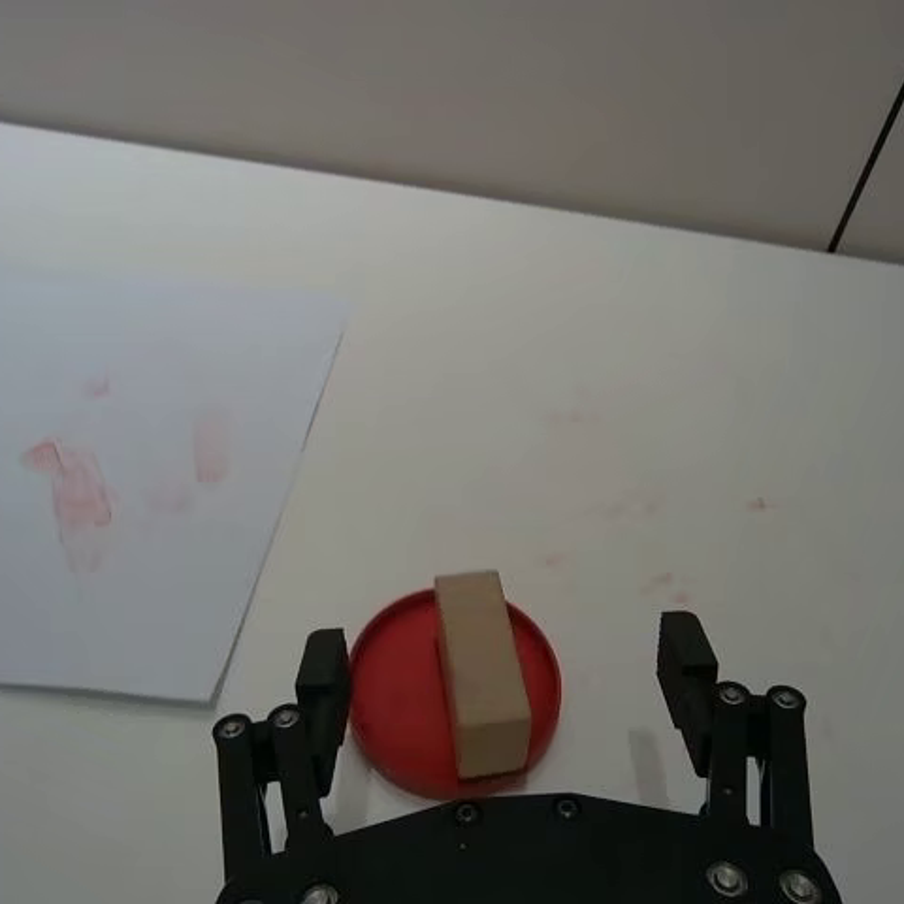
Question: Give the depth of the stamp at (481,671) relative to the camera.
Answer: 0.205 metres

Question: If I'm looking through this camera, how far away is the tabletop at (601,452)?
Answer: 0.315 metres

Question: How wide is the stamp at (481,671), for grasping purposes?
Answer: 0.021 metres

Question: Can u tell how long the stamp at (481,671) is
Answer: 0.058 metres

